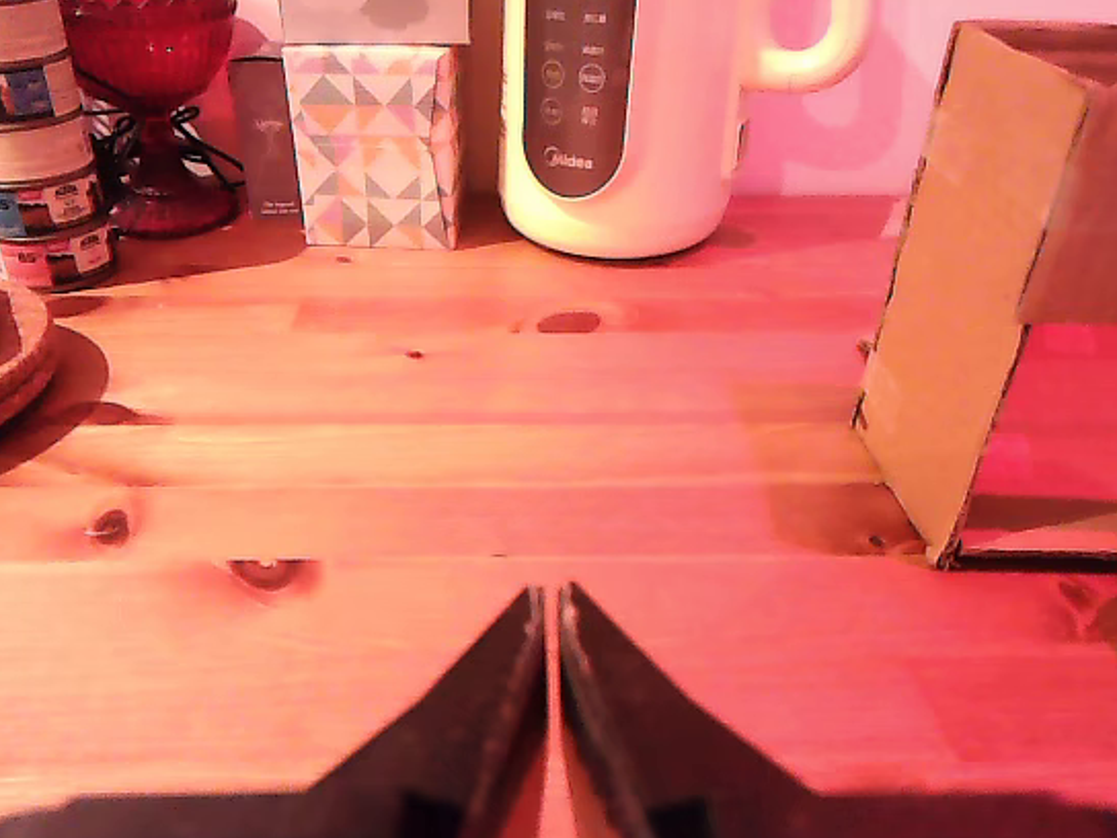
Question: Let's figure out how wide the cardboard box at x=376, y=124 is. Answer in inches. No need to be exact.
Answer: about 4 inches

